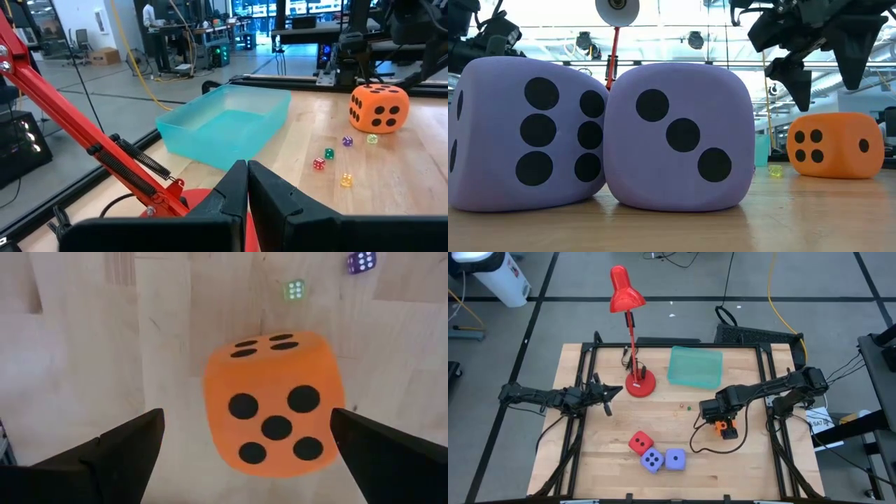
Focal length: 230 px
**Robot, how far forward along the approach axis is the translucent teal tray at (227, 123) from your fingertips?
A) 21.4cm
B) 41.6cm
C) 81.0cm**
B

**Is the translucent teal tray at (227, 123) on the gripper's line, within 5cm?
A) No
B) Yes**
A

